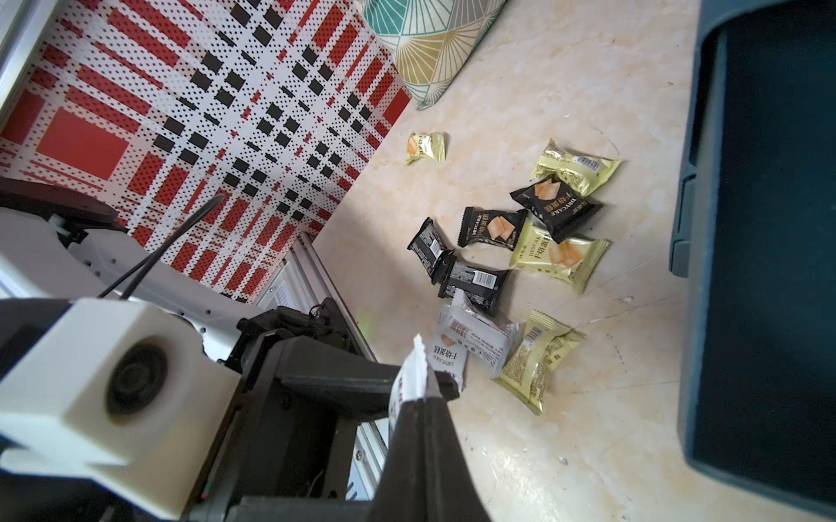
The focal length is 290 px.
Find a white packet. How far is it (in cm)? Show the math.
Pixel: (486, 339)
Endpoints: (442, 313), (509, 352)
Span in pixels = sqrt((509 - 442)**2 + (352 - 313)**2) = 78 px
Actual span ~ 8.0 cm
Depth = focal length * actual span / span in pixels = 290 * 8.0 / 78 = 29.7 cm
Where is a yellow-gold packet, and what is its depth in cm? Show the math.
Pixel: (550, 339)
Endpoints: (517, 397), (559, 322)
Span in pixels = sqrt((559 - 517)**2 + (397 - 322)**2) = 86 px
Actual span ~ 7.8 cm
Depth = focal length * actual span / span in pixels = 290 * 7.8 / 86 = 26.3 cm
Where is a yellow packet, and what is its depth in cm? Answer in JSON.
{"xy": [584, 171], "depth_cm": 29.8}
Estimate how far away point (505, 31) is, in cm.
48.1
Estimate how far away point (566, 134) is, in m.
0.35
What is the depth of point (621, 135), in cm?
31.4
